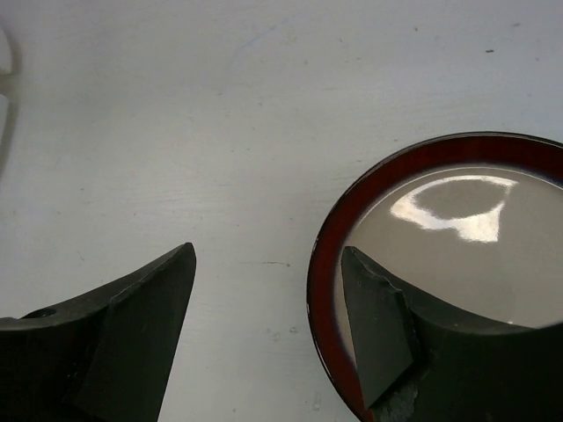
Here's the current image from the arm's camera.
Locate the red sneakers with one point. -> I can't see the red sneakers here.
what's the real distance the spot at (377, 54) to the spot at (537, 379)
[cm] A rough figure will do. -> 25 centimetres.
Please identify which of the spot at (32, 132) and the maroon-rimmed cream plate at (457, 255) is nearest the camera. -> The maroon-rimmed cream plate at (457, 255).
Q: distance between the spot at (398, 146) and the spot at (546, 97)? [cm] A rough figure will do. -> 9 centimetres.
